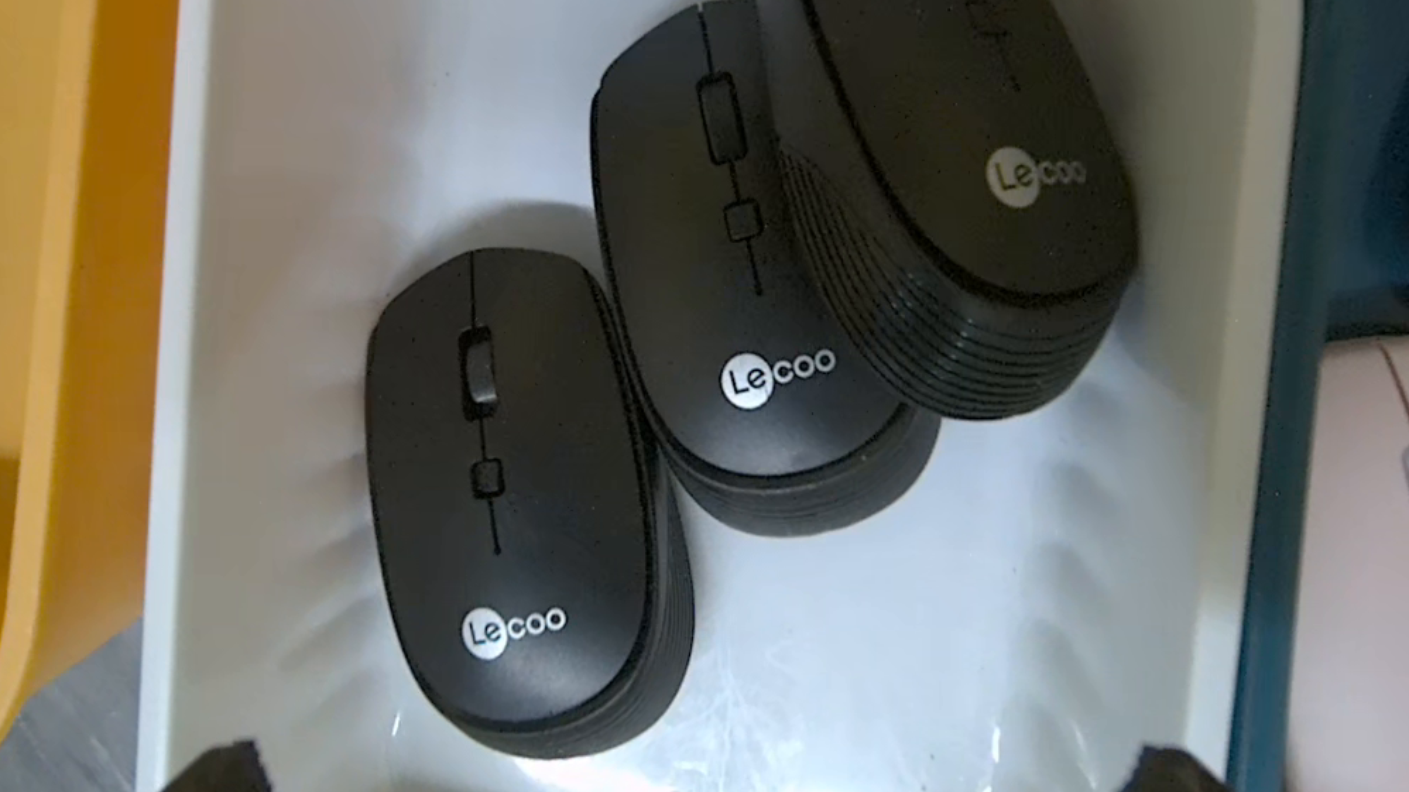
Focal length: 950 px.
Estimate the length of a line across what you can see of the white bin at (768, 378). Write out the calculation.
Real size ~ 16.2 cm
Endpoints: (162, 344), (1261, 407)
Size in pixels = sqrt((1261 - 162)**2 + (407 - 344)**2) = 1101 px
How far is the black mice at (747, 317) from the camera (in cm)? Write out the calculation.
Real size ~ 9.5 cm
Endpoints: (628, 48), (840, 526)
Size in pixels = sqrt((840 - 628)**2 + (526 - 48)**2) = 523 px
Distance from the camera = focal length * real size / size in pixels = 950 * 9.5 / 523 = 17.3 cm
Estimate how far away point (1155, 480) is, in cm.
14.8
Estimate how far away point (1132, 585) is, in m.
0.154
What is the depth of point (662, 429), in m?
0.178
